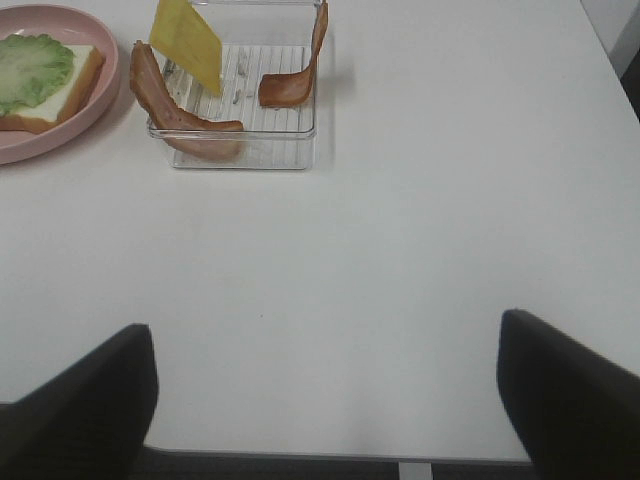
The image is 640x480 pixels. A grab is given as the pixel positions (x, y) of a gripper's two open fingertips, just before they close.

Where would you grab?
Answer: [[108, 110], [220, 106]]

